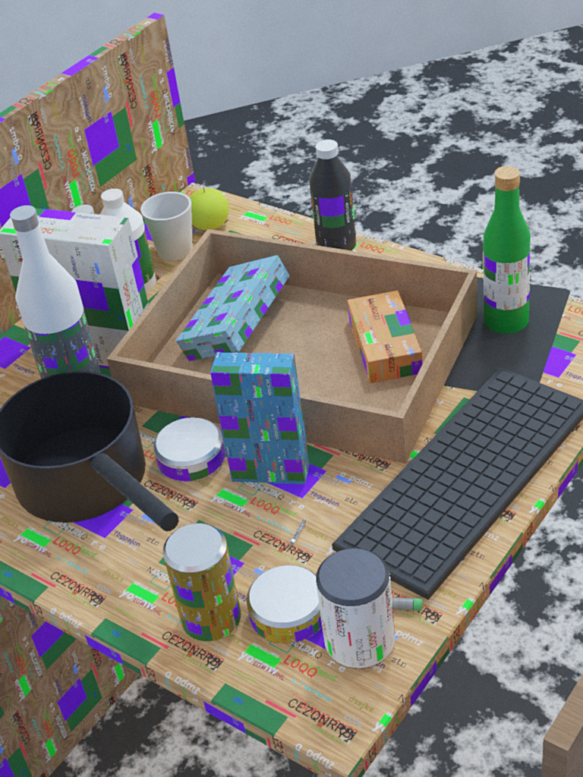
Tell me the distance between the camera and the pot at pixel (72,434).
Roughly 1.60m from the viewpoint.
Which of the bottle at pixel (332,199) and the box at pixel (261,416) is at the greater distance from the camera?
The bottle, I'd say.
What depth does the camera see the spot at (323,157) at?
About 1.75m from the camera.
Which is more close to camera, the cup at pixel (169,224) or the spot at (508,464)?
That would be the spot at (508,464).
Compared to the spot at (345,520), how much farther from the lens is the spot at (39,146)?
About 0.29m further away.
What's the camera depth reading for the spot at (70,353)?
Around 1.55m.
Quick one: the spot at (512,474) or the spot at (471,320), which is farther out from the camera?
I'd go with the spot at (471,320).
